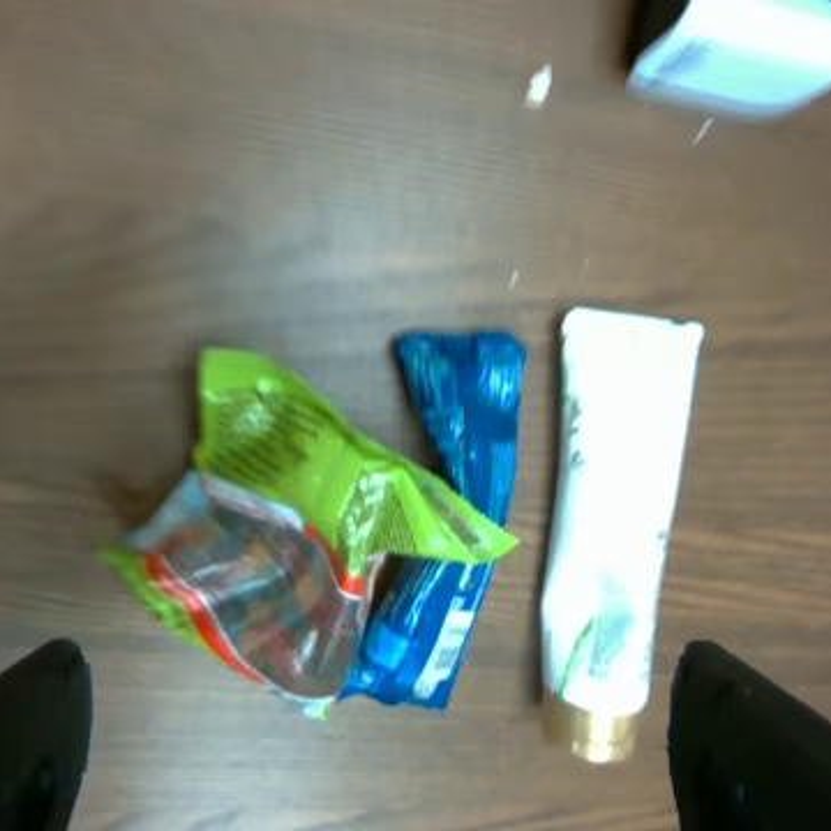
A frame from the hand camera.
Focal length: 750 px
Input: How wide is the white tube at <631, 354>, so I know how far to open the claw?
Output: 5.4 cm.
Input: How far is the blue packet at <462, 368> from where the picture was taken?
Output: 34.0 cm.
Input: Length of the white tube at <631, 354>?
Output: 21.2 cm.
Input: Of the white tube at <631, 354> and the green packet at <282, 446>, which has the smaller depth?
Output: The green packet.
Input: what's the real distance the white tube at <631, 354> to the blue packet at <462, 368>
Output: 8.9 cm.
